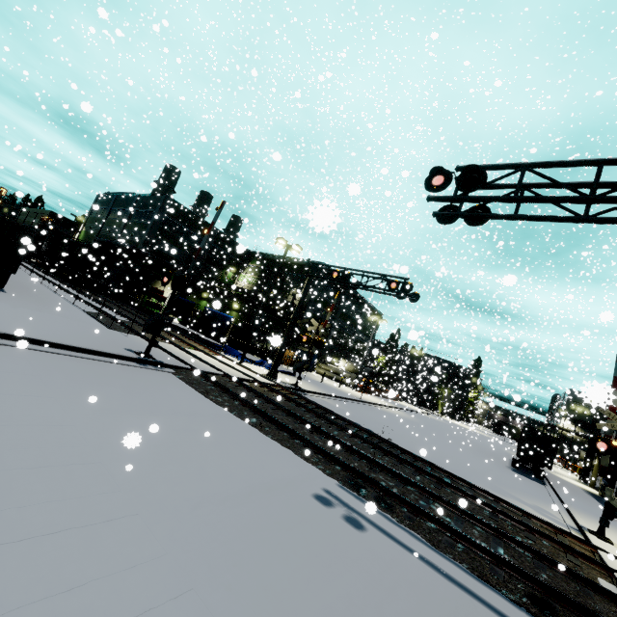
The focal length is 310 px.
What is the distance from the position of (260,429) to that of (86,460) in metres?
5.70

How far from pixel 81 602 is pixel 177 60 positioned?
12.9 metres

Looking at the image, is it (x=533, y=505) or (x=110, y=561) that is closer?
(x=110, y=561)

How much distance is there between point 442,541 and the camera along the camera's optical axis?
7.07 meters

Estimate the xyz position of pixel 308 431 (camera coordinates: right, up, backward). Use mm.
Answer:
(-19, -4772, -11977)

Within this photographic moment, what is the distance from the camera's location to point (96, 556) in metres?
3.47

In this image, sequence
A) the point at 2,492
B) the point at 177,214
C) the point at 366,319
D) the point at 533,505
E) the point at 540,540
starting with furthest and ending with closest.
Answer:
the point at 366,319 > the point at 177,214 > the point at 533,505 > the point at 540,540 > the point at 2,492

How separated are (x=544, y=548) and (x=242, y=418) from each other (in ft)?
32.9

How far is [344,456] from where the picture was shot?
1063cm

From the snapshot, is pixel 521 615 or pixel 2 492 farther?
pixel 521 615

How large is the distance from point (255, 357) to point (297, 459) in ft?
87.9

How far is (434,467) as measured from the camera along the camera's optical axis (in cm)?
1362

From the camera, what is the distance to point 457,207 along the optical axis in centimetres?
925

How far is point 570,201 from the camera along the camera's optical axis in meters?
6.66

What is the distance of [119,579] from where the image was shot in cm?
330

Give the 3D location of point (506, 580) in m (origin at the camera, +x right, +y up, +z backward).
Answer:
(4.09, -5.62, -6.37)

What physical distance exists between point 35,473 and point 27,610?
2.21 metres

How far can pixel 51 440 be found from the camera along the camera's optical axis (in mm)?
5289

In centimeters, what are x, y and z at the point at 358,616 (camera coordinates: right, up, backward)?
(65, -406, -406)

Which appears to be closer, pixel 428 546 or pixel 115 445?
pixel 115 445

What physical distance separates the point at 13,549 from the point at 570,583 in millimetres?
10937

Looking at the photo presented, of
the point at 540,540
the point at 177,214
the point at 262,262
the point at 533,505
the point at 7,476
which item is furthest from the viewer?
the point at 262,262

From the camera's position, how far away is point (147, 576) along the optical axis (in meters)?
3.46
